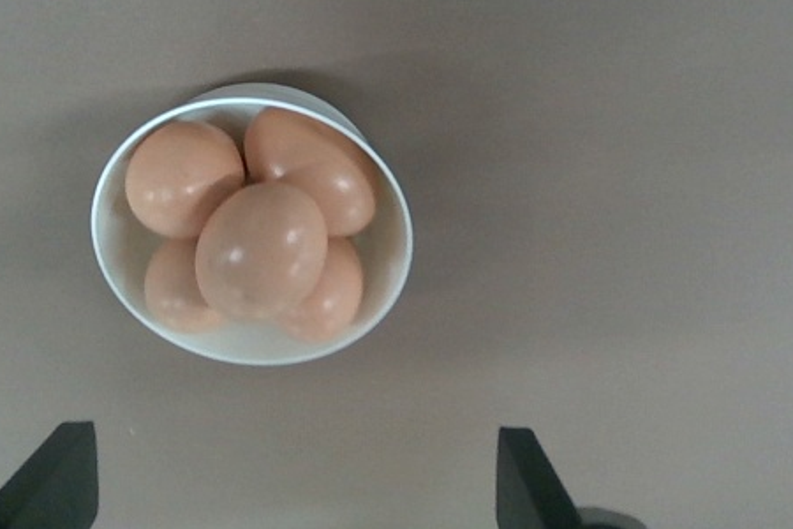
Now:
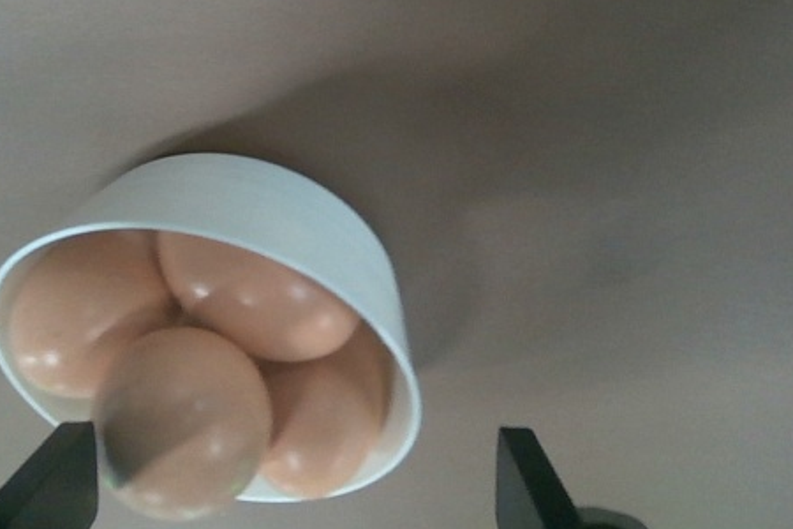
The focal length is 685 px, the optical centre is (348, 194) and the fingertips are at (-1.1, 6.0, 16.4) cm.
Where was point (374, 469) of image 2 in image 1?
[346, 335]
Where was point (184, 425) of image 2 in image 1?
[280, 242]
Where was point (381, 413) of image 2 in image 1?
[365, 290]
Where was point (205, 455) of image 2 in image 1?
[288, 270]
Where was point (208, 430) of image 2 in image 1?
[296, 251]
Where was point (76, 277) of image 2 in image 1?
[185, 145]
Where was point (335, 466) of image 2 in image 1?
[328, 325]
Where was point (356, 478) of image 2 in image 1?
[335, 340]
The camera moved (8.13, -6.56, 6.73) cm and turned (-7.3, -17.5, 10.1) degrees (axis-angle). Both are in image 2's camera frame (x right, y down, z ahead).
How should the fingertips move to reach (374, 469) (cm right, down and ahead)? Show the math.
Match in image 1: (346, 335)
Lens distortion: small
With the camera's turn undone = (346, 335) rotated by (7.3, 17.5, -10.1) degrees = (577, 230)
Shift in y = 230 − 469 = -239 px
Pixels from centre = 230 − 194 = 36 px
Depth = (focal length × move down − pixels from centre × move ahead) / shift = (685 × (-6.56) − 36 × 6.73) / (-239) = (-4493.6 − 242.28) / (-239) = -4735.88 / (-239) = 19.8 cm
Right of the camera = (x − centre x) × depth / focal length = (374 − 348) × 19.8 / 685 = 0.8 cm
Down from the camera = (y − centre y) × depth / focal length = (469 − 194) × 19.8 / 685 = 7.9 cm
From the fingertips = (right, down, depth) − fingertips = (0.8, 7.9, 19.8) − (-1.1, 6.0, 16.4) = (1.9, 1.9, 3.4) cm
Would closing now pinch that exact spot? no
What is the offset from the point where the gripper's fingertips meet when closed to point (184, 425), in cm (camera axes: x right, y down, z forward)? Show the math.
Match in image 1: (280, 242)
Lens distortion: small
With the camera's turn undone = (280, 242) rotated by (7.3, 17.5, -10.1) degrees = (493, 147)
Shift in x = 493 − 184 = 309 px
Pixels from centre = 493 − 348 = 145 px
Depth = (focal length × move right − pixels from centre × move ahead) / shift = (685 × 8.13 − 145 × 6.73) / 309 = (5569.05 − 975.85) / 309 = 4593.2 / 309 = 14.9 cm
Right of the camera = (x − centre x) × depth / focal length = (184 − 348) × 14.9 / 685 = -3.6 cm
Down from the camera = (y − centre y) × depth / focal length = (425 − 194) × 14.9 / 685 = 5.0 cm
From the fingertips = (right, down, depth) − fingertips = (-3.6, 5.0, 14.9) − (-1.1, 6.0, 16.4) = (-2.5, -1.0, -1.5) cm
Would closing now pinch that exact spot? maybe
